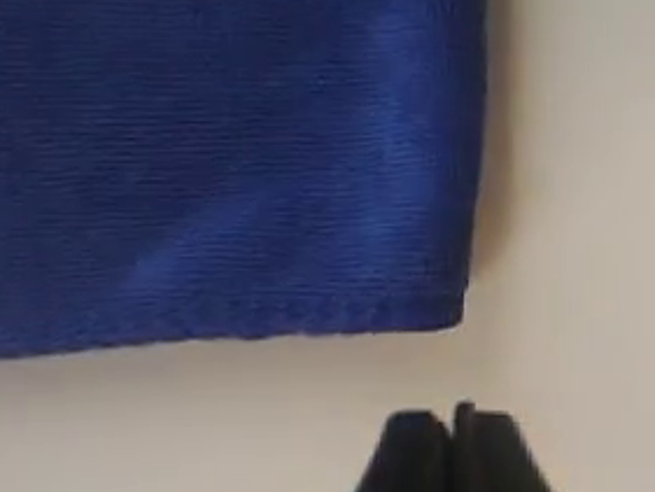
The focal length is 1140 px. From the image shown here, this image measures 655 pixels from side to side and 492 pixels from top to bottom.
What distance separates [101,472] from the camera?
0.207m

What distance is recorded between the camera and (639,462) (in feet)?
0.682

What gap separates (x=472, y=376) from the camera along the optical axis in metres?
0.206

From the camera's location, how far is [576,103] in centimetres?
19.9

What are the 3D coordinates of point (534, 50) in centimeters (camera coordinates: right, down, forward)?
(3.6, -3.4, 19.7)

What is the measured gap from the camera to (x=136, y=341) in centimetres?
20.0

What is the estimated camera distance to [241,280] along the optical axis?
198 millimetres

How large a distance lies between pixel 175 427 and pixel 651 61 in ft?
0.346

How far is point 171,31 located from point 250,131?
0.070 ft

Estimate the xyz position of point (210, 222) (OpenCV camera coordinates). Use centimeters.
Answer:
(-2.0, -0.4, 19.8)

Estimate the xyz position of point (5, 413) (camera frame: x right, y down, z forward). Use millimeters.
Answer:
(-55, 29, 206)

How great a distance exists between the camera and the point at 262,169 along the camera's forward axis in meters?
0.197

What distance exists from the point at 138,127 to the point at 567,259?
7.8cm

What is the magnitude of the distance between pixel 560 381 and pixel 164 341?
7.0 centimetres

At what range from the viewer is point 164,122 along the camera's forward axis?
0.643 feet

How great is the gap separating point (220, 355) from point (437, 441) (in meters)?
0.102

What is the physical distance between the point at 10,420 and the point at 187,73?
67 mm

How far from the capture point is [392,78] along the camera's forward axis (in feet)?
0.637
